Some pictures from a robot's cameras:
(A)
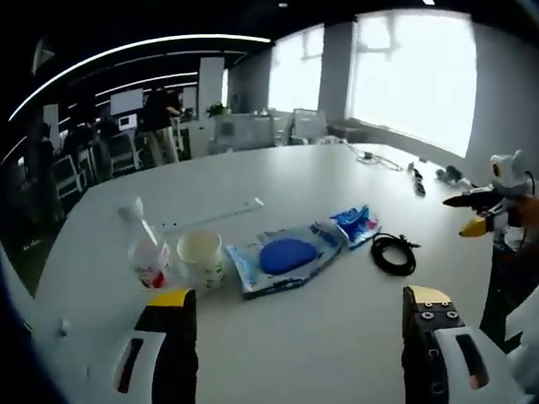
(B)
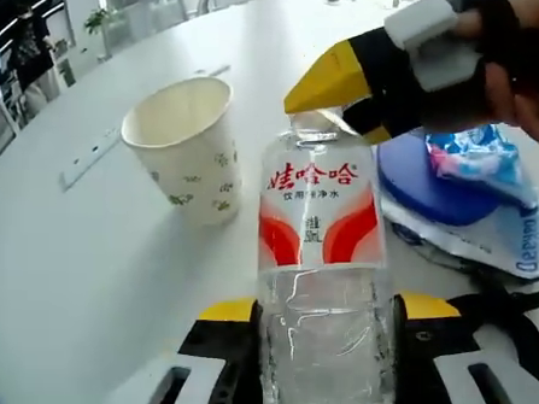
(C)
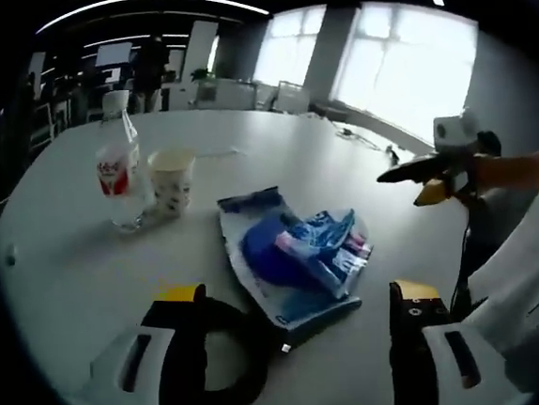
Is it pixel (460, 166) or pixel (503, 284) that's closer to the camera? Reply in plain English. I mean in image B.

Pixel (503, 284) sits closer.

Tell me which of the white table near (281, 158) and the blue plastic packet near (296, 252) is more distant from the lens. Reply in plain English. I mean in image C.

The white table is farther.

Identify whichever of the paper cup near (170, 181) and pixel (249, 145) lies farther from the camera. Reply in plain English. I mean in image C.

Pixel (249, 145) is further.

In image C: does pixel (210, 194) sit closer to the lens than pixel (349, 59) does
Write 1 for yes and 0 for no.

1

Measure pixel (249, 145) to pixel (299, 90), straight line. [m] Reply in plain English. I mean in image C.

Approximately 1.877 meters.

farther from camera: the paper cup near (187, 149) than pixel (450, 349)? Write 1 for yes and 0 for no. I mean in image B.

1

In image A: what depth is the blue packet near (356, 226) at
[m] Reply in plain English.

Its depth is about 0.410 meters.

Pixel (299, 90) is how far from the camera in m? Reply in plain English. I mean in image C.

Close to 2.012 meters.

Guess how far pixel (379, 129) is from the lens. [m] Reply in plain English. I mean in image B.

It's 0.143 meters away.

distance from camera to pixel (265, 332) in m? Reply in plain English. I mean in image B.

Approximately 0.091 meters.

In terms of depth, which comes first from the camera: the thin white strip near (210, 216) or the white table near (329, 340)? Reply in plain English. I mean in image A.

The white table sits closer.

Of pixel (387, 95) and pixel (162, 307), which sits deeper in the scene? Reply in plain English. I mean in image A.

That's pixel (387, 95).

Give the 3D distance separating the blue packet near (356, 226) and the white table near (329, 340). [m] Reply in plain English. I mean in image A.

I'd say 0.274 meters.

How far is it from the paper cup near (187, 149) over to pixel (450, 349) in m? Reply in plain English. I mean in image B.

~0.130 meters

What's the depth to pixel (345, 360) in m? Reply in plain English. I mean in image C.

It's 0.138 meters away.

